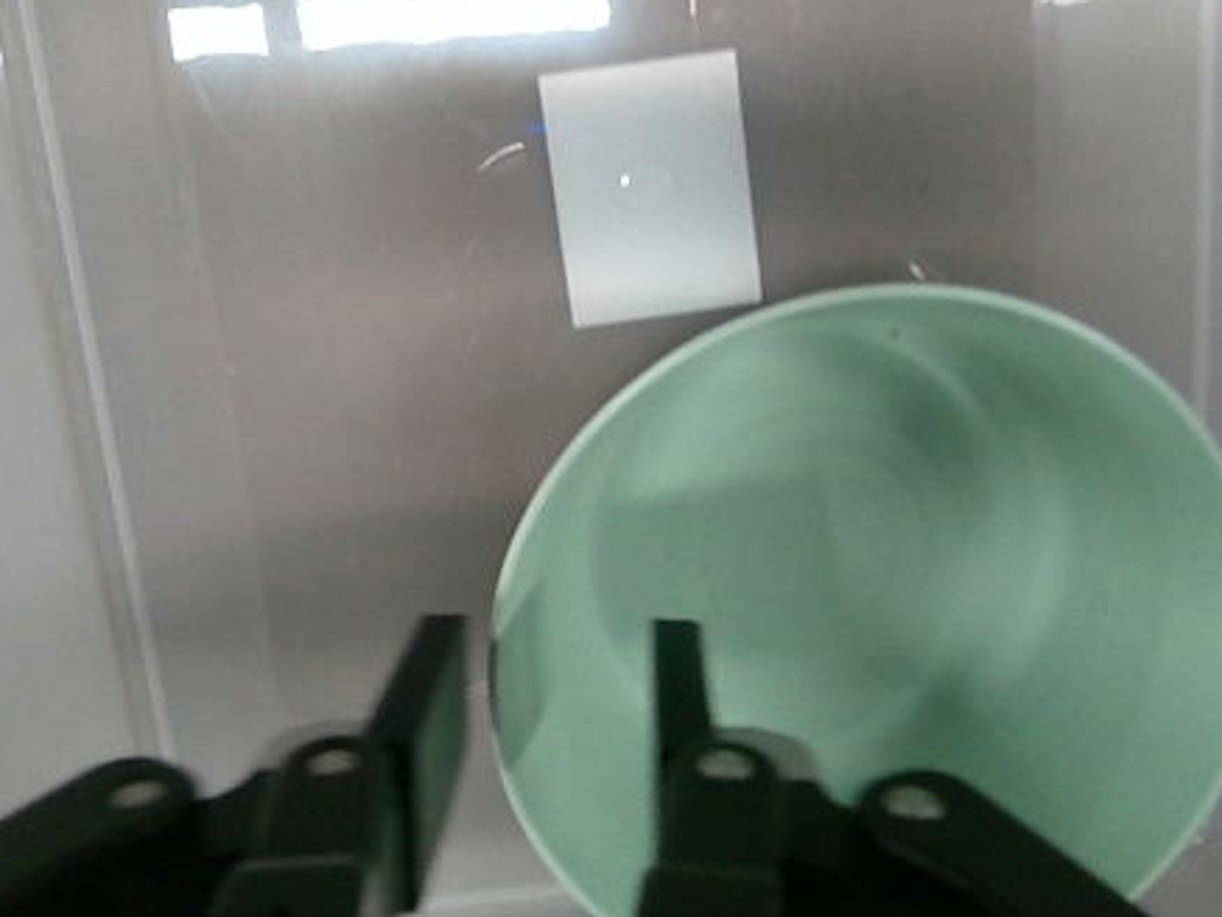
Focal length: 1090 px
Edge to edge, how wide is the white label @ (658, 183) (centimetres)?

3.5 cm, roughly.

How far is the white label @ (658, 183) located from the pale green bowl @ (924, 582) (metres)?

About 0.095 m apart.

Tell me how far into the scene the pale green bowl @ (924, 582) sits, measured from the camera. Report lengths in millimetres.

Close to 214 mm.

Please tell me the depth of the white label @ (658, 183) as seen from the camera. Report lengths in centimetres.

It's about 19.6 cm away.

